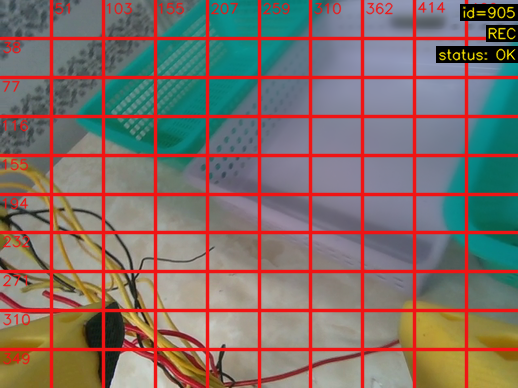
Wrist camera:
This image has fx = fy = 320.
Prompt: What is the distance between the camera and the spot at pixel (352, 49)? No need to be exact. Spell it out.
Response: Forty-seven centimetres

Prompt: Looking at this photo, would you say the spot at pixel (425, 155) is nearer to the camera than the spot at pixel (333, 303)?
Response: No

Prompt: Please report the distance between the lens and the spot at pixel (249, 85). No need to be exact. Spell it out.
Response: Thirty-seven centimetres

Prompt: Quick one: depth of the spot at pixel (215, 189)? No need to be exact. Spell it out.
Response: Thirty-one centimetres

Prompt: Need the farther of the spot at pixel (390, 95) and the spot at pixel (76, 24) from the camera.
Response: The spot at pixel (76, 24)

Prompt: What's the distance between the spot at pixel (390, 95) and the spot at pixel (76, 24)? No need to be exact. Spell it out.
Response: Sixty-three centimetres

